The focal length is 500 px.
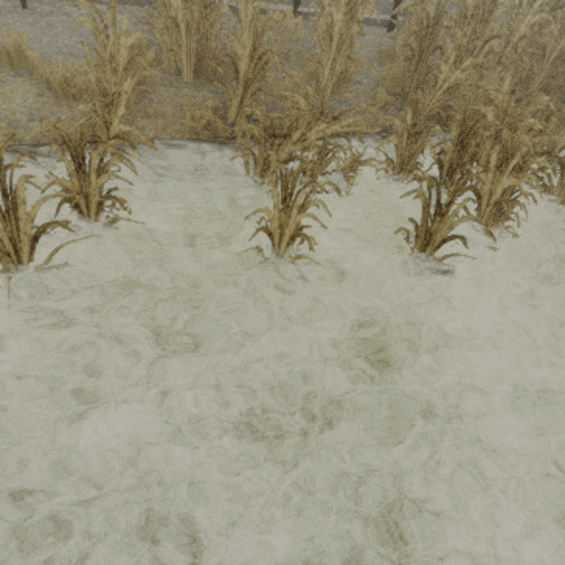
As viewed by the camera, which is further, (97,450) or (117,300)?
(117,300)

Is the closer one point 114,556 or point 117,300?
point 114,556

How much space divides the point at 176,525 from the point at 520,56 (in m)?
8.65

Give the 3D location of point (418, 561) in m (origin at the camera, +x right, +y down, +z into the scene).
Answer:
(1.09, 2.20, 3.83)

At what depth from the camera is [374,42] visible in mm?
9130

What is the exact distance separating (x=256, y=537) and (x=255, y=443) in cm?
75

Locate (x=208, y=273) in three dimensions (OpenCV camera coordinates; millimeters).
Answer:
(-756, -96, 5669)

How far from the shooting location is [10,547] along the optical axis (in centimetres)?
374

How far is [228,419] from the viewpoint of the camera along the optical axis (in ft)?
14.8

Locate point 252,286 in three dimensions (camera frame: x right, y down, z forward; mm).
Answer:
(-287, 42, 5618)

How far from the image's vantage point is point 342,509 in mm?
4054

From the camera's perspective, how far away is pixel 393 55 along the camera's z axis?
8.51m

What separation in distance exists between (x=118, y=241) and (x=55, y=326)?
124cm

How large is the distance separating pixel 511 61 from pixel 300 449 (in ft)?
25.3

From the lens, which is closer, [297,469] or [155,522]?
[155,522]

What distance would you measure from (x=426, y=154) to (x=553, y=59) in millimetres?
3291

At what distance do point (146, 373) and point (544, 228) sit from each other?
5.79 metres

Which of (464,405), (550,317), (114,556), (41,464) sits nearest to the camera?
(114,556)

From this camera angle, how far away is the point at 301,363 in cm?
498

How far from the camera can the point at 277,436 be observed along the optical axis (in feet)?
14.6

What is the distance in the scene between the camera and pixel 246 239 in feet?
20.1

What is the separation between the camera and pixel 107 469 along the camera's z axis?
163 inches

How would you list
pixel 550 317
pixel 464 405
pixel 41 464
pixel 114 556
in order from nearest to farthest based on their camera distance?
1. pixel 114 556
2. pixel 41 464
3. pixel 464 405
4. pixel 550 317
